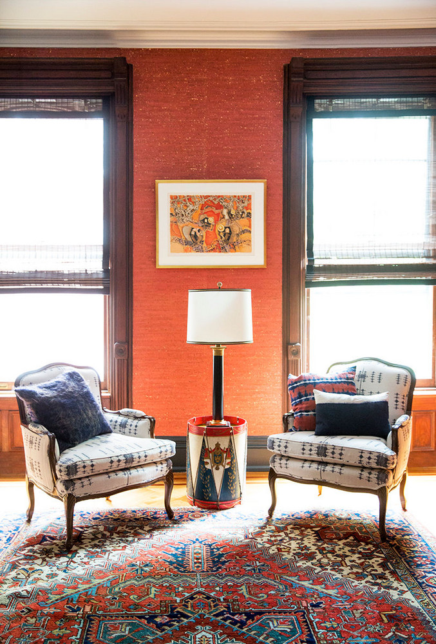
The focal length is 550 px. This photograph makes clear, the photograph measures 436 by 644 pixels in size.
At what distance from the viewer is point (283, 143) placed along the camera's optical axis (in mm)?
4344

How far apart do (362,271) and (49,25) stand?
307 centimetres

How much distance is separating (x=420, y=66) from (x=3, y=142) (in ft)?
11.0

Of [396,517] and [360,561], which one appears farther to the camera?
[396,517]

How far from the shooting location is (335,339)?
4555 mm

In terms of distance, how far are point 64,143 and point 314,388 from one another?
2.75 m

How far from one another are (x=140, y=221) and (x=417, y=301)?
235cm

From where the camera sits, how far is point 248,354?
14.4 ft

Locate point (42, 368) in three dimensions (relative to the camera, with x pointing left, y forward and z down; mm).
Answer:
(1175, 3672, 308)

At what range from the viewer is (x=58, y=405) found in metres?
3.26

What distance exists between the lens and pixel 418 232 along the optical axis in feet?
14.5

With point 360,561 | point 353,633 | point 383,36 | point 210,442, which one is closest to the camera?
point 353,633

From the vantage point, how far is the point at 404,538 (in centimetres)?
315

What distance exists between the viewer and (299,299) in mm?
4410

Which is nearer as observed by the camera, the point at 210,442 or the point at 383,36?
the point at 210,442

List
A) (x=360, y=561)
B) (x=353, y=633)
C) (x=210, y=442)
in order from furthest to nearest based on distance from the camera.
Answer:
(x=210, y=442), (x=360, y=561), (x=353, y=633)

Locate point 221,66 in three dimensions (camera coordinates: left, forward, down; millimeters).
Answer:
(-30, 4289, -1993)

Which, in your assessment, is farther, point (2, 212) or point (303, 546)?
point (2, 212)

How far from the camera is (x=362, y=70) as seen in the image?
4312mm

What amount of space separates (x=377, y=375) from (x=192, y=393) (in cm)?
147

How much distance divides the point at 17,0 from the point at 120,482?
3.39 metres

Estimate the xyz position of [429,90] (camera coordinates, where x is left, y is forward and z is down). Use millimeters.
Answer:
(-1670, 4344, -1830)

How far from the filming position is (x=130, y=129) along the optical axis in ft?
14.1
